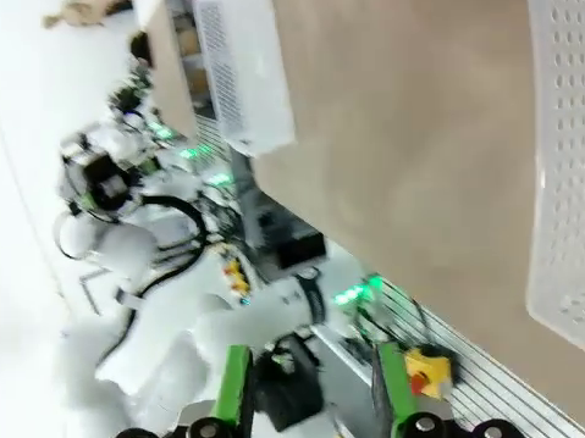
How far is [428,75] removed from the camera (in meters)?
0.39

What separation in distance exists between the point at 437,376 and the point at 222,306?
17.86 inches

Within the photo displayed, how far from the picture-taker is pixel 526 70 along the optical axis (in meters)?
0.28

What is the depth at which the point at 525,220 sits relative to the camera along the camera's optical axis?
1.077 ft

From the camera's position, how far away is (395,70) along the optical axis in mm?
429

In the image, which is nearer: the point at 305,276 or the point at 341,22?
the point at 341,22

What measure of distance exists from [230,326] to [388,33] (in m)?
0.61

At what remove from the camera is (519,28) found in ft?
0.90

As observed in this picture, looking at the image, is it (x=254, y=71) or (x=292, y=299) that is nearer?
(x=254, y=71)

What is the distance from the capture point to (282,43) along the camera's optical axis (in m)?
0.66

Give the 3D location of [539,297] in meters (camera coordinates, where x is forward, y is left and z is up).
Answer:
(0.245, -0.155, -0.047)

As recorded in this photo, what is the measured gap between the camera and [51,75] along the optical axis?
156.61 inches

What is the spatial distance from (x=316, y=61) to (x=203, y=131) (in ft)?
5.30

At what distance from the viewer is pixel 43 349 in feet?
13.75

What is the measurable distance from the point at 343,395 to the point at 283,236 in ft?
3.49

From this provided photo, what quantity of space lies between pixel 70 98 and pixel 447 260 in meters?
4.65

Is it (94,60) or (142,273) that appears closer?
(142,273)

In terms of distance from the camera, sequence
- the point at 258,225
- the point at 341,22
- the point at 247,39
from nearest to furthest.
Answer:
the point at 341,22 < the point at 247,39 < the point at 258,225

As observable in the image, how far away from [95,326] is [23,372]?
13.513 feet

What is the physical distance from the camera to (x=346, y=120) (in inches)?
21.82

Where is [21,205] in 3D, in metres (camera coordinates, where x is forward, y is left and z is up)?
(4.102, 2.880, 0.194)

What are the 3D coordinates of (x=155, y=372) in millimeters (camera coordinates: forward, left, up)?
(846, 285, -314)

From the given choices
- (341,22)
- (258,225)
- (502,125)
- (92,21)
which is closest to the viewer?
(502,125)
